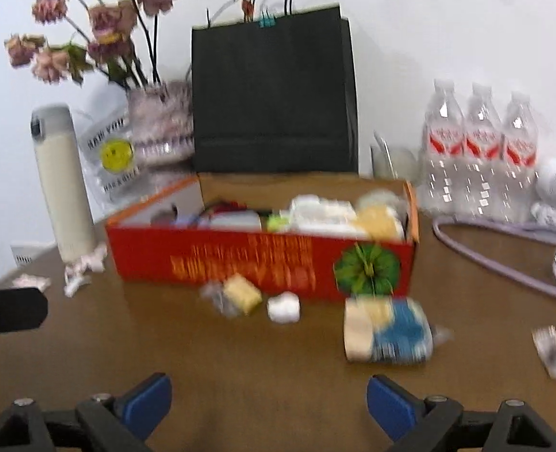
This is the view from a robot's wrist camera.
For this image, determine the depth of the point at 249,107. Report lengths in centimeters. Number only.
53.5
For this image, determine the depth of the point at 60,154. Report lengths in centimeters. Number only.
41.8
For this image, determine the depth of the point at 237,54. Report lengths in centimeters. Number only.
51.8
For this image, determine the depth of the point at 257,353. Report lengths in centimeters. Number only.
26.6
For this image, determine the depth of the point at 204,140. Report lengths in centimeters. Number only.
57.5
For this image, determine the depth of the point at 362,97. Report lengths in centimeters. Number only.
57.4
